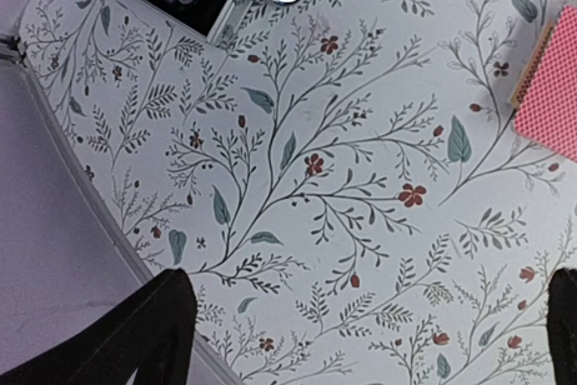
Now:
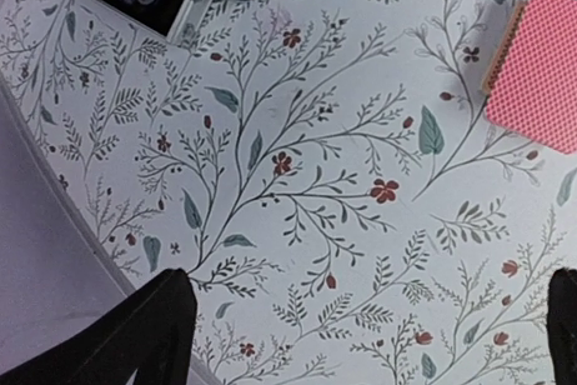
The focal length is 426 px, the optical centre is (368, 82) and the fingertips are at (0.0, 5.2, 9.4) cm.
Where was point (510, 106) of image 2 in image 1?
[537, 120]
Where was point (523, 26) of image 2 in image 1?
[552, 45]
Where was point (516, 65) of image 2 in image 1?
[544, 81]
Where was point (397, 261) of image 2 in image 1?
[420, 263]
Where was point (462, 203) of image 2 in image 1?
[486, 209]
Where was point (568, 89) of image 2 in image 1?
out of view
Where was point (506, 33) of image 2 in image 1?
[535, 50]
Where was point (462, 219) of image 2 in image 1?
[485, 225]
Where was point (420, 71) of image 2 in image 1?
[452, 83]
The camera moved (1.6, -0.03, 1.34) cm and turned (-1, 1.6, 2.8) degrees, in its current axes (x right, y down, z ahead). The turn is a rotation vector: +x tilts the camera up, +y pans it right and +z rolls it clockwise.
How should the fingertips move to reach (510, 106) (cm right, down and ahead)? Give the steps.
Match in image 1: (537, 120)
Lens distortion: too large to triangulate
Estimated depth ≈ 24.1 cm
Right of the camera ≈ 8.3 cm
Down from the camera ≈ 1.4 cm
From the fingertips = (right, down, depth) − fingertips = (8.3, 1.4, 24.1) − (0.0, 5.2, 9.4) = (8.3, -3.8, 14.7) cm
Would closing now pinch that exact spot? no
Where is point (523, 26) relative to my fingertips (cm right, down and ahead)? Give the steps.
Match in image 1: (552, 45)
Lens distortion: too large to triangulate
Estimated depth ≈ 24.2 cm
Right of the camera ≈ 9.3 cm
Down from the camera ≈ -3.3 cm
From the fingertips = (right, down, depth) − fingertips = (9.3, -3.3, 24.2) − (0.0, 5.2, 9.4) = (9.3, -8.5, 14.8) cm
Would closing now pinch that exact spot? no
